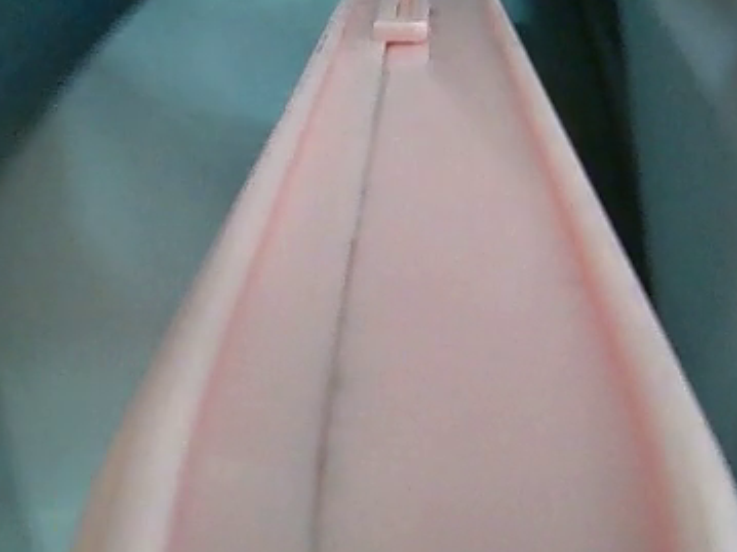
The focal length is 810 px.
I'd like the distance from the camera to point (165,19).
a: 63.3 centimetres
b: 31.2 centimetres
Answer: b
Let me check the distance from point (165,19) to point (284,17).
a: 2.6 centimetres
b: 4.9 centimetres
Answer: b
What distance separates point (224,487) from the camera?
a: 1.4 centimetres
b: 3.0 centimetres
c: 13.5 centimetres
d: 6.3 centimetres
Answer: d
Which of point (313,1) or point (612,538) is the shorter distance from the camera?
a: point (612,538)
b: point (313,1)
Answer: a
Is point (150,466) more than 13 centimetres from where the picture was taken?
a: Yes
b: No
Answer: b
